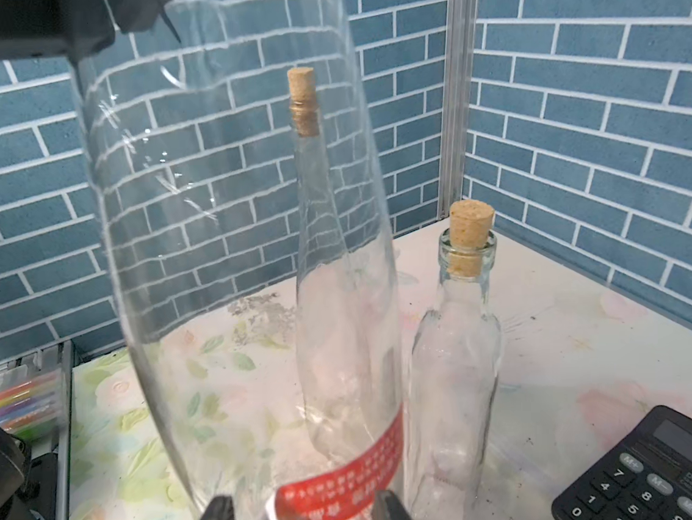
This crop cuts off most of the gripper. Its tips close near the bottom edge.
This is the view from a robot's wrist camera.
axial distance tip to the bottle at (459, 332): 151 mm
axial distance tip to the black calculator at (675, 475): 176 mm
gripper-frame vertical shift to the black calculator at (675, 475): down 204 mm
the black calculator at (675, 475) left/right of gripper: right
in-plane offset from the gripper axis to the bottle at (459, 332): right 102 mm and down 56 mm
